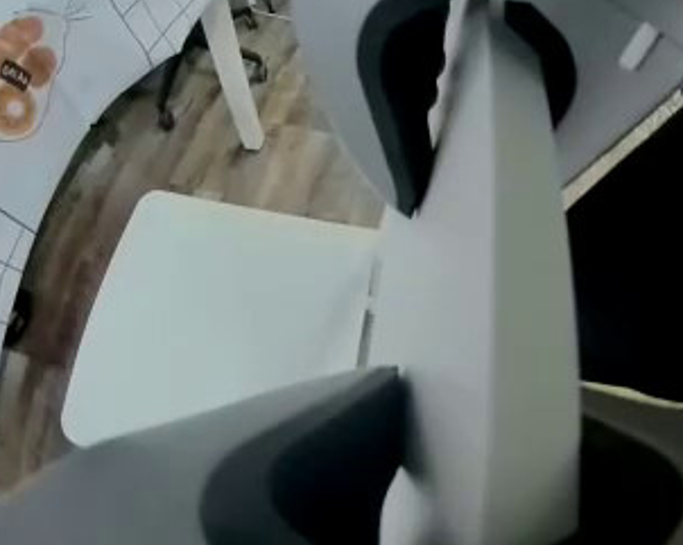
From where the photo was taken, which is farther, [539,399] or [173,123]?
[173,123]

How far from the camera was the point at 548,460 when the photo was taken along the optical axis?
53 mm

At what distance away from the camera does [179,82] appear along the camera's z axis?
44.93 inches

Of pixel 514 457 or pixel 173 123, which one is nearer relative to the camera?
pixel 514 457

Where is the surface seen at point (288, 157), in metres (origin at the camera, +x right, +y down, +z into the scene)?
(-0.178, -0.358, 1.058)

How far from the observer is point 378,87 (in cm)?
8.6

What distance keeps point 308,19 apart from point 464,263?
0.08 metres

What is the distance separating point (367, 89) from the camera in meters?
0.09

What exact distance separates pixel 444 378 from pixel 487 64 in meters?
0.09

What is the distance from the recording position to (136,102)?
3.659ft

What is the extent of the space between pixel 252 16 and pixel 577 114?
1.67m

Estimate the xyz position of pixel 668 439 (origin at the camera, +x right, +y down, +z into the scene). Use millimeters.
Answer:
(59, 37, 45)

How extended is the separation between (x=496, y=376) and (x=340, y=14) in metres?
0.09

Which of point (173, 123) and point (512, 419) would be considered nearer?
point (512, 419)

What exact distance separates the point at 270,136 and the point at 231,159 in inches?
5.68

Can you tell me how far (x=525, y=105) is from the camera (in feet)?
0.26

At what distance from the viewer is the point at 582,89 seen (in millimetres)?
60

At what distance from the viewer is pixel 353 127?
10.4 centimetres

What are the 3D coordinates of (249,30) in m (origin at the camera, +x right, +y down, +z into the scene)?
(-0.443, -0.990, 1.245)

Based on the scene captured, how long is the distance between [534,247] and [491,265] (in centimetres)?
1.2

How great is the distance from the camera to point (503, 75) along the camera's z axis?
0.264 ft
